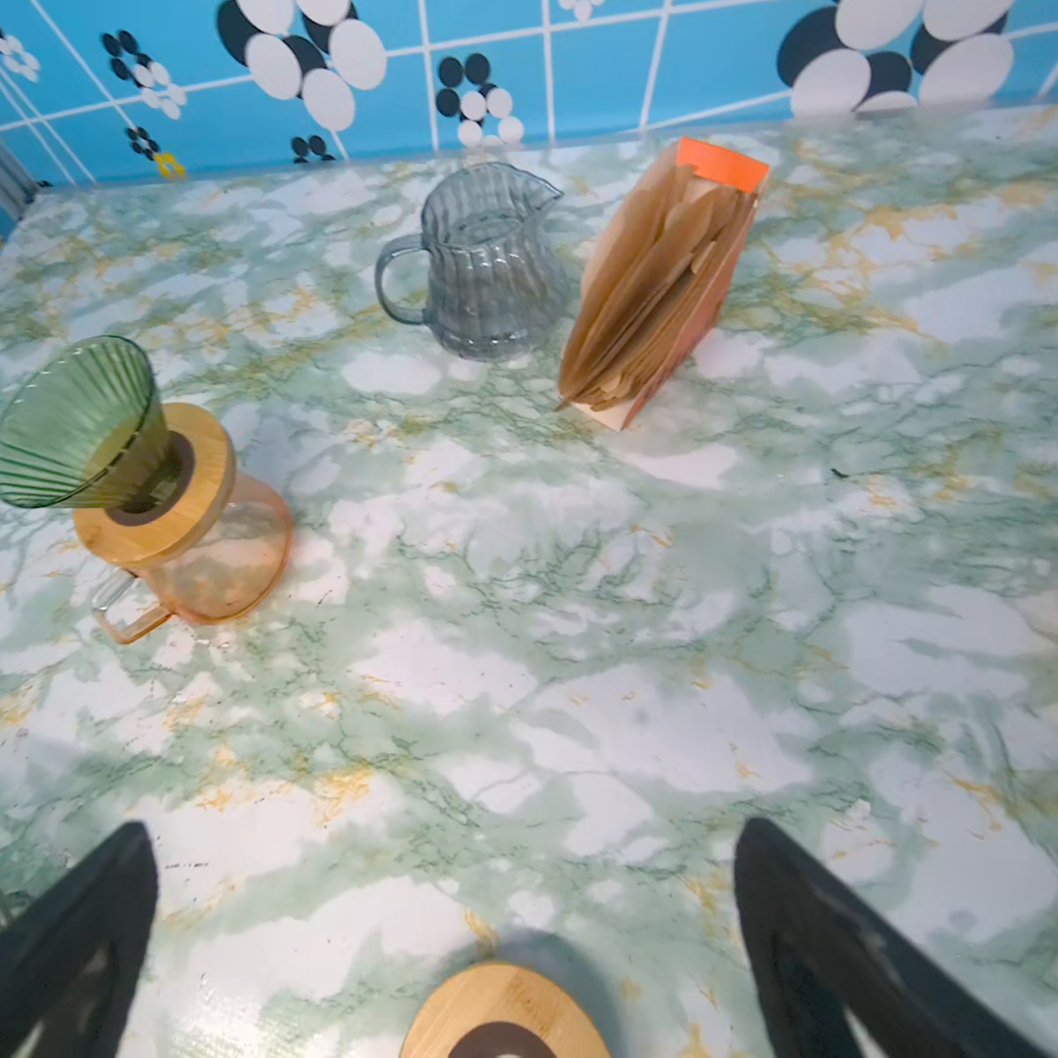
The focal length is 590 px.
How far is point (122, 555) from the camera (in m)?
0.33
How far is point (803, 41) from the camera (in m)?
0.47
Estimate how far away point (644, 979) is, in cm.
27.2
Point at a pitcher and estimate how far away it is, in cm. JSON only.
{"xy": [497, 277], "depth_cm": 38.7}
